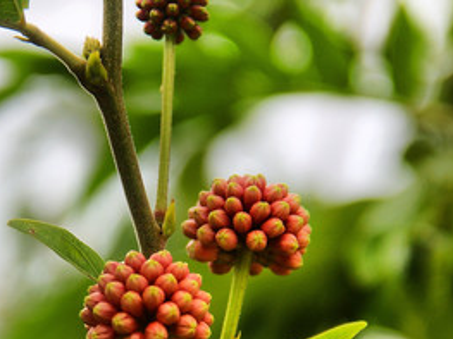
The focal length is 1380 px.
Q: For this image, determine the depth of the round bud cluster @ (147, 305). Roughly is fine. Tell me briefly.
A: Depth: 16 cm.
